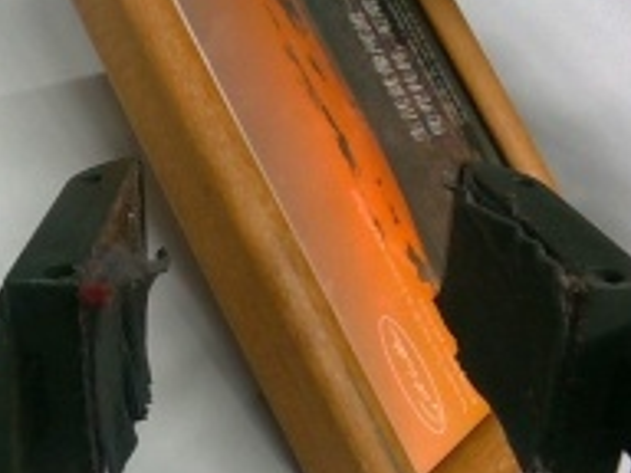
### Is the round white emblem located at (425, 376) less than 7.1 cm out from the lens? Reply YES or NO.
NO

### Let me know the depth of pixel (566, 21).
39.1 cm

### hey which is further back, pixel (524, 96) or pixel (310, 179)
pixel (524, 96)

### Straight-line distance, the round white emblem located at (425, 376) to pixel (284, 37)?
9.0 cm

### Pixel (284, 37) is how far from the camera?
18.1 cm

